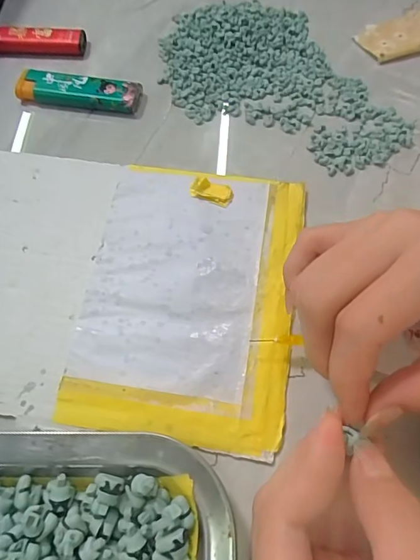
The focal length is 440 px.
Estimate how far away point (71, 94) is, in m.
0.29
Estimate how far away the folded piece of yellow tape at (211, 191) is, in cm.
25.5
